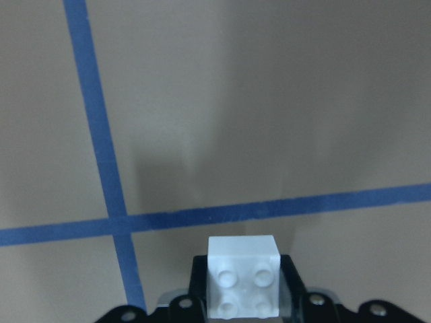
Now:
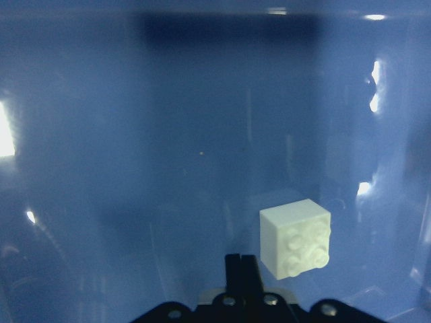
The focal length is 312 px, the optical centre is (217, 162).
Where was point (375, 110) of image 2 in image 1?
out of view
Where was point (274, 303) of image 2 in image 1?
on the gripper
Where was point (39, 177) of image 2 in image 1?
out of view
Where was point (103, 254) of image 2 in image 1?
out of view
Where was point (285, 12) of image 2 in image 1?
out of view
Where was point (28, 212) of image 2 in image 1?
out of view
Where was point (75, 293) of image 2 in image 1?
out of view
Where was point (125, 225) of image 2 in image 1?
out of view
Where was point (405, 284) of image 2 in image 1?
out of view
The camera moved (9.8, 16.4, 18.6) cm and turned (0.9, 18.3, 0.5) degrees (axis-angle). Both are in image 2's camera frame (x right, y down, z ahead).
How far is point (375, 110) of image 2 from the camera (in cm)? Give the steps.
In image 1: out of view, so can't triangulate
Estimated depth ≈ 17.8 cm
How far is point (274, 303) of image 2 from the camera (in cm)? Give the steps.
In image 1: it moves with the camera, so can't triangulate
Estimated depth ≈ 11.1 cm
